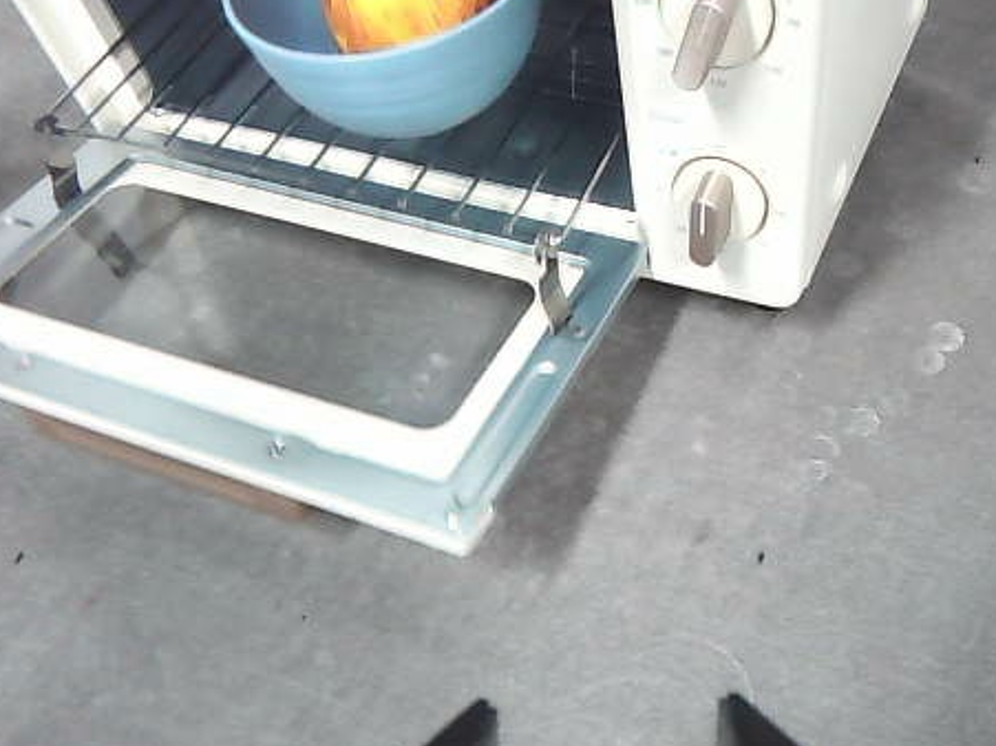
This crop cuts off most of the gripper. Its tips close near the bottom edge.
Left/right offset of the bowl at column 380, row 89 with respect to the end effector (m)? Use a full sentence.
Laterally, the bowl at column 380, row 89 lies away from the gripper tips by 0.077 metres left.

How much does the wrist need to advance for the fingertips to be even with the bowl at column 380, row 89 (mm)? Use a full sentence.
The along-axis distance from the fingertips to the bowl at column 380, row 89 works out to 268 millimetres.

